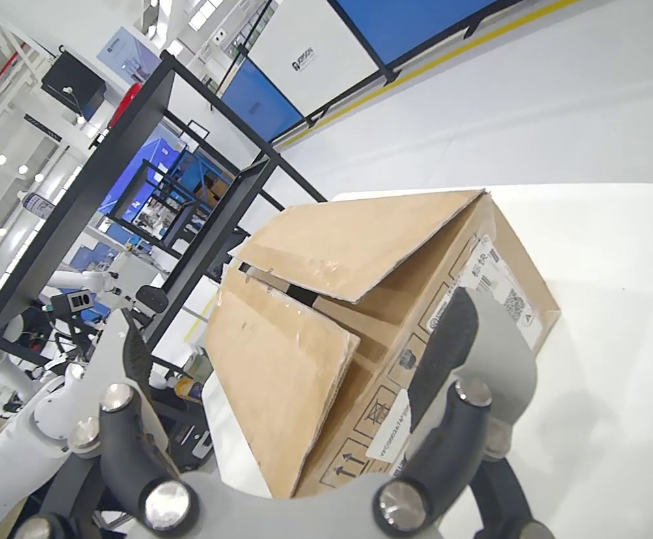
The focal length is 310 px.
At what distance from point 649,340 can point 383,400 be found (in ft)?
0.692

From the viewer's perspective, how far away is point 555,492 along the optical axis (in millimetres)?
228

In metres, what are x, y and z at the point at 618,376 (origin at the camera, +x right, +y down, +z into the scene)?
(0.219, 0.081, 0.239)

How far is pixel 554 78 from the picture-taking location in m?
1.416

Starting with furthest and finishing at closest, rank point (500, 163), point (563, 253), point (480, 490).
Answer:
point (500, 163) > point (563, 253) > point (480, 490)

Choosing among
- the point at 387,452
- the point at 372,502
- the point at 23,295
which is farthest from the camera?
the point at 23,295

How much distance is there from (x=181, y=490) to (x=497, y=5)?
277.6 centimetres

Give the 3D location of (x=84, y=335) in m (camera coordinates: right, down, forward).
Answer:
(-0.389, 0.109, 0.477)

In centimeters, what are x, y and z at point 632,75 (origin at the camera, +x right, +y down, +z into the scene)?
(111.7, -70.6, 112.7)

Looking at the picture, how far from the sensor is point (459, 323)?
92 millimetres

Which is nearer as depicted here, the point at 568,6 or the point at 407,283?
the point at 407,283

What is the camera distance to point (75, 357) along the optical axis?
46.1cm

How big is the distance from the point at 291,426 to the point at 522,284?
20.5 cm

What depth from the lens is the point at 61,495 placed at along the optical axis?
0.216ft

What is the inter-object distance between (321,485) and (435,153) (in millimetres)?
1859

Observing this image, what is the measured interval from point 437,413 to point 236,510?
0.048 meters

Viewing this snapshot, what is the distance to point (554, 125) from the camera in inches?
50.25

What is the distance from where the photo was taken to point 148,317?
1.778 ft

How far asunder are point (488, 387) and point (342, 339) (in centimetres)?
11.1

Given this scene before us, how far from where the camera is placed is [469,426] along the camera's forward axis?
0.071 m

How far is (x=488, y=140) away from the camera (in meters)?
1.510

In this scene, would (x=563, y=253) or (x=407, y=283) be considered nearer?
(x=407, y=283)
